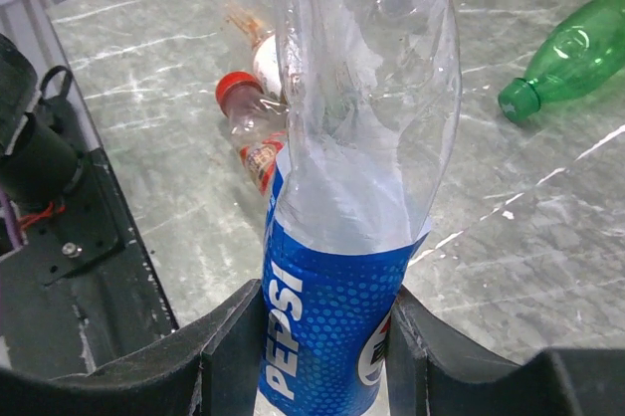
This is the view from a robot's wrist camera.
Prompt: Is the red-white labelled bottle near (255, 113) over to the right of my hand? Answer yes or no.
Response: No.

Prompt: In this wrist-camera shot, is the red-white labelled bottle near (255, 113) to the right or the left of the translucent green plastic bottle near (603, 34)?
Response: Left.

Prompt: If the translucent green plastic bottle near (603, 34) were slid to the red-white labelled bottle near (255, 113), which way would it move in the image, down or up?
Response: Down.

